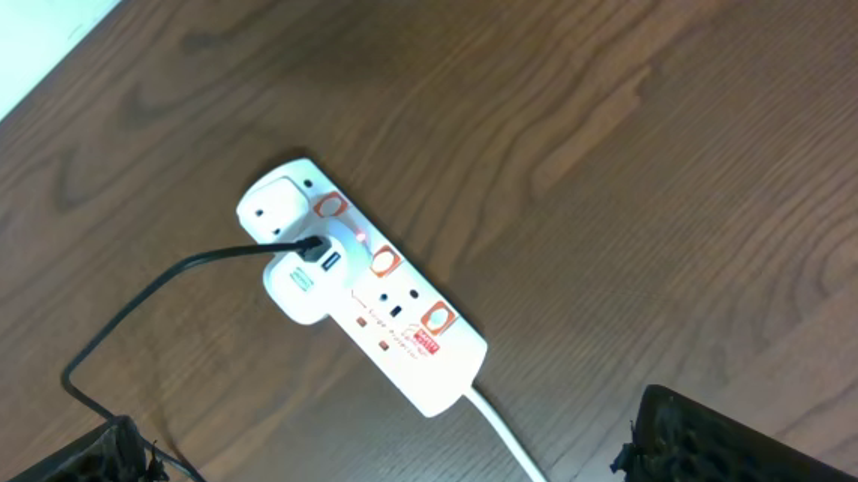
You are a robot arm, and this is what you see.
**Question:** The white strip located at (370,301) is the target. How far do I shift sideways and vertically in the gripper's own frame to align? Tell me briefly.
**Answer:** Move 3 mm left and 90 mm down.

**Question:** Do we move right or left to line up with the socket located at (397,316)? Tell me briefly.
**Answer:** Right, judging by the image.

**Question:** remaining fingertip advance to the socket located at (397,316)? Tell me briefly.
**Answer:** 221 mm ahead.

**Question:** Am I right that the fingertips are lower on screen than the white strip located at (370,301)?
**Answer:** Yes.

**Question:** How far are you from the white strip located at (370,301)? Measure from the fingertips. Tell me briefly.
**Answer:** Around 244 mm, I'd say.

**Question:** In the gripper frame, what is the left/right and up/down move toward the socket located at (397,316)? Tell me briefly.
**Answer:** Shift 16 mm right and 99 mm down.

